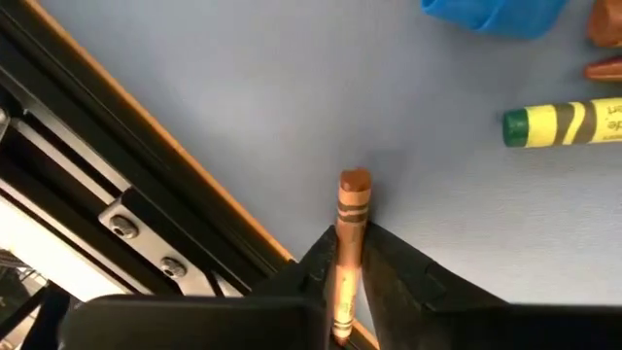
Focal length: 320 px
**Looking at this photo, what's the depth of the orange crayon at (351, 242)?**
About 9.8 cm

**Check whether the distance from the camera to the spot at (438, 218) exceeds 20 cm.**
No

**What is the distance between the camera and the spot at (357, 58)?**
About 7.9 cm

